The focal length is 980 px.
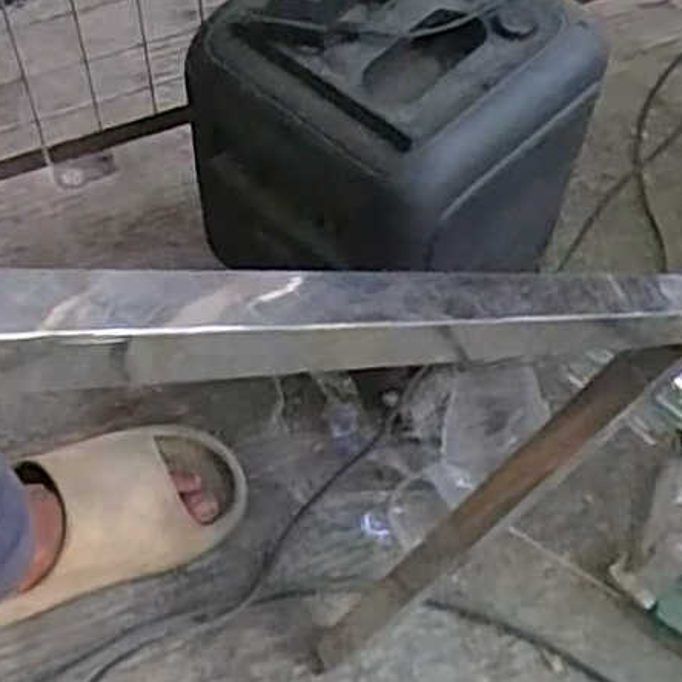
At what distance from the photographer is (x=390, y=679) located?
0.823 metres

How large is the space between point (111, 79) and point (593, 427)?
0.565 m

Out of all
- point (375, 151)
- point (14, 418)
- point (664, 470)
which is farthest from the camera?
point (14, 418)

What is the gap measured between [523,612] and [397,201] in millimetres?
364

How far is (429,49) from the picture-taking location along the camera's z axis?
0.729m

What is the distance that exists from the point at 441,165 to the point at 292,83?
0.426 feet

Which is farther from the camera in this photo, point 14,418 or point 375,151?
point 14,418

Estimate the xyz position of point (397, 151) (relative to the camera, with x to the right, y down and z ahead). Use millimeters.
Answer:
(40, -136, 685)

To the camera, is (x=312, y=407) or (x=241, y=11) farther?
(x=312, y=407)

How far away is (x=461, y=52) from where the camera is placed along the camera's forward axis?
2.375ft

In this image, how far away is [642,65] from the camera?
1.202m

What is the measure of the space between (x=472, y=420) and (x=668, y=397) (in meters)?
0.221

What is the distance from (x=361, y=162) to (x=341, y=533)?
33.8 cm

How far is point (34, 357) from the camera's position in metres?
0.260

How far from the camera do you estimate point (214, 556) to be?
34.01 inches

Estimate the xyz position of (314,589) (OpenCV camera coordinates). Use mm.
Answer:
(-24, 200, 853)

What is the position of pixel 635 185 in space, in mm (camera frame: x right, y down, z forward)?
(335, -180, 1115)

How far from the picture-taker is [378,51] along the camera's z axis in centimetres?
72.3

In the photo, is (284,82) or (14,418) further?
(14,418)

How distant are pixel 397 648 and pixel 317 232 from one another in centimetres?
33.8

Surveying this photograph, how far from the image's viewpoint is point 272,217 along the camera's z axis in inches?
31.83

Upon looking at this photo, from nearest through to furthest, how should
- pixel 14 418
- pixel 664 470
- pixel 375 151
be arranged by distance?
pixel 375 151 → pixel 664 470 → pixel 14 418

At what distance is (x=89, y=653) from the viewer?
81.7 centimetres
